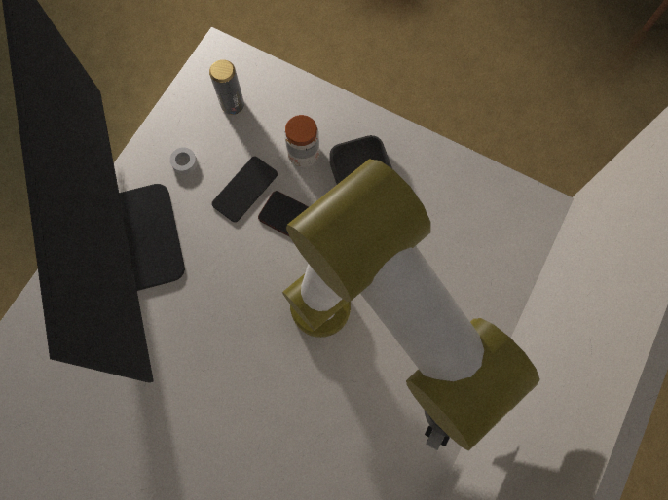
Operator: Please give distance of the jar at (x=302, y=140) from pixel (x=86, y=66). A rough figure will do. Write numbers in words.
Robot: One hundred fifty-nine centimetres.
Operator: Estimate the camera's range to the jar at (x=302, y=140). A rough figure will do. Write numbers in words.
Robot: One hundred fourteen centimetres.
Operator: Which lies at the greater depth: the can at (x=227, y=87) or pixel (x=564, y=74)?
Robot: Pixel (x=564, y=74).
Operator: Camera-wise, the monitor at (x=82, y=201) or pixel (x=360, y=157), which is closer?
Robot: The monitor at (x=82, y=201).
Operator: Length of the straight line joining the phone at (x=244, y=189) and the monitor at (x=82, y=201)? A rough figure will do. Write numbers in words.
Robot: Thirty-eight centimetres.
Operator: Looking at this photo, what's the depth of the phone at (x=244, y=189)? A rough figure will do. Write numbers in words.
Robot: One hundred twenty-two centimetres.
